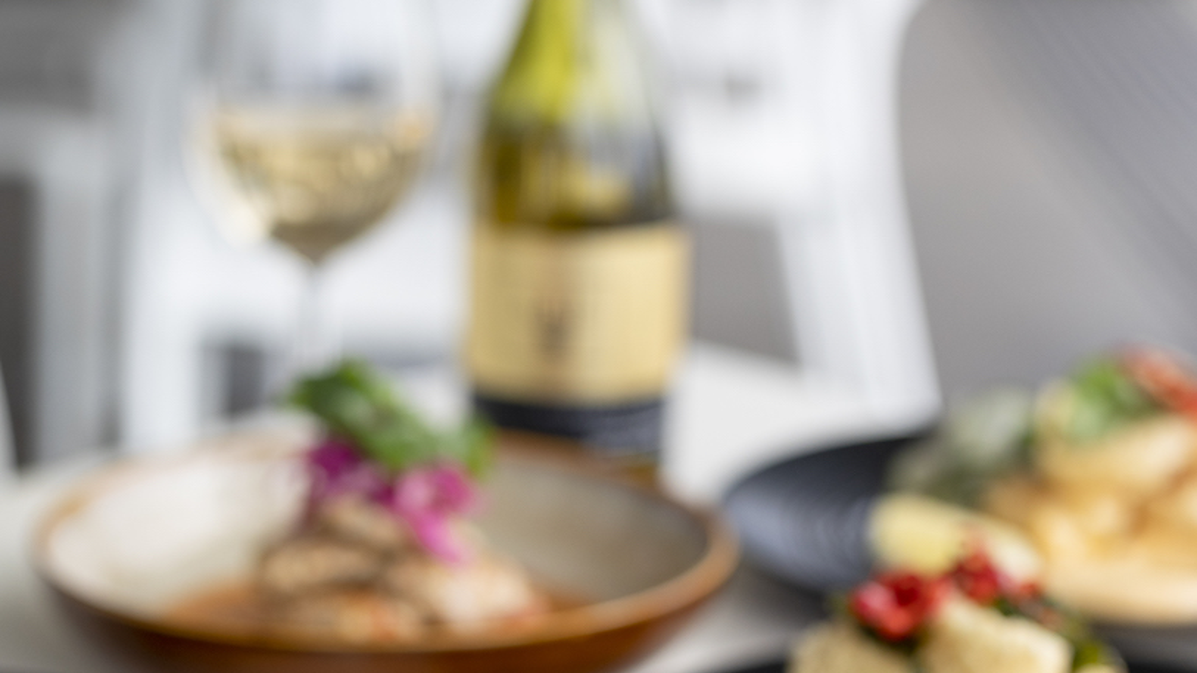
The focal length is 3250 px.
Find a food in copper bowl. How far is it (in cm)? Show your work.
Location: (374, 564)
Opposite edges: (36, 557), (732, 564)
Apparent span = √((732 - 36)² + (564 - 557)²) = 696 px
Actual span ≈ 23.6 cm
Distance from the camera = focal length × actual span / apparent span = 3250 × 23.6 / 696 = 110.2 cm
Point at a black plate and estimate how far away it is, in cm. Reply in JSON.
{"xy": [853, 476], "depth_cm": 130.0}
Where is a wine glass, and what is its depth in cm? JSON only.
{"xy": [312, 96], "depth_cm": 117.0}
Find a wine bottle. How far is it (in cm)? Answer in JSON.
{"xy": [579, 171], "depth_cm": 129.8}
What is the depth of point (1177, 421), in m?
1.246
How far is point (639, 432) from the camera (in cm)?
123.3
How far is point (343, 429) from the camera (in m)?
1.101
